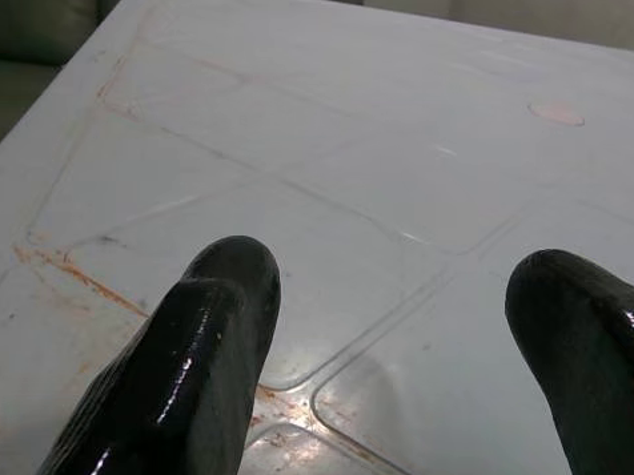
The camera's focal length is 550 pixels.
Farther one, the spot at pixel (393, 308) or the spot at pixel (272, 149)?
My answer is the spot at pixel (272, 149).

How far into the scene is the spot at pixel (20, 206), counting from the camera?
That's 9.3 inches.

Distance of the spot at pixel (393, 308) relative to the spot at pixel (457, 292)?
Best guess: 1.3 inches.

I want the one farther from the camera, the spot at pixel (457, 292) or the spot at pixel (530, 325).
The spot at pixel (457, 292) is further.

